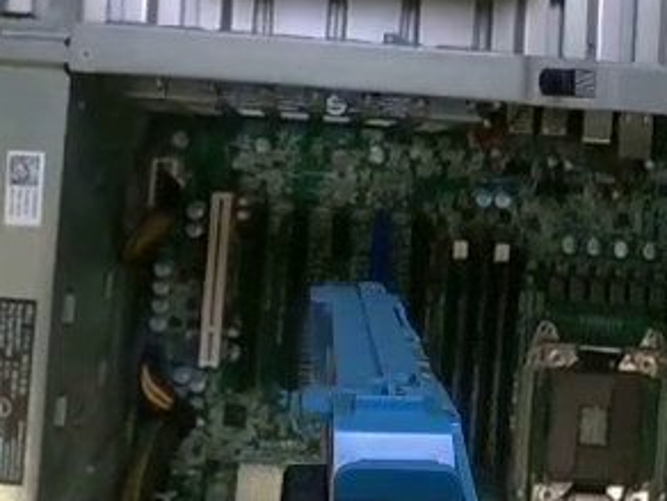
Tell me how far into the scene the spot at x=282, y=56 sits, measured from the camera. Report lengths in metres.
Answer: 0.303
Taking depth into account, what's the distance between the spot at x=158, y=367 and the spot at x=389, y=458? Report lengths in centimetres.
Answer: 32.9
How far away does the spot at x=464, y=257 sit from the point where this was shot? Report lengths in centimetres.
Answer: 46.2
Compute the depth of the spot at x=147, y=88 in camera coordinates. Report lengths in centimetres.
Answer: 34.3
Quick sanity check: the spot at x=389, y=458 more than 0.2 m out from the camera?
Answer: no
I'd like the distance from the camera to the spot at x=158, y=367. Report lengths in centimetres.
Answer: 44.6
